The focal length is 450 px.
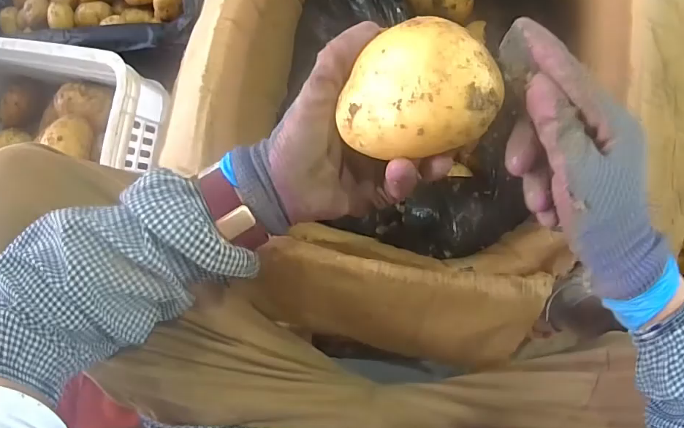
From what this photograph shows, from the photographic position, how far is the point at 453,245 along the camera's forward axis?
49.6cm

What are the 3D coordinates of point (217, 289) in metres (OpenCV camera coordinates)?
(-0.115, 0.073, 0.407)

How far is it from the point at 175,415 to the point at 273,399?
0.318ft

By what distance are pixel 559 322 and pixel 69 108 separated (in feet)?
2.565

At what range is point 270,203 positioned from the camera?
280 mm

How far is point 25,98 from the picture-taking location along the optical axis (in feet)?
2.184

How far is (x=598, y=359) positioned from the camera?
0.317m

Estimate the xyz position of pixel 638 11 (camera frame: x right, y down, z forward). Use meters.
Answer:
(0.269, -0.172, 0.312)

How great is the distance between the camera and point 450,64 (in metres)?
0.217

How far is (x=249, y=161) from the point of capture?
0.907 ft

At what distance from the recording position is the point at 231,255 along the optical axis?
0.270 meters

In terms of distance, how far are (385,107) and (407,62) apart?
2.7cm

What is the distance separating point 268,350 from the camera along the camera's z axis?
1.312 feet

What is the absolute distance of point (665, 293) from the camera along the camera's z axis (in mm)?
209

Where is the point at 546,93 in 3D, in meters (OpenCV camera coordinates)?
(0.109, -0.061, 0.215)
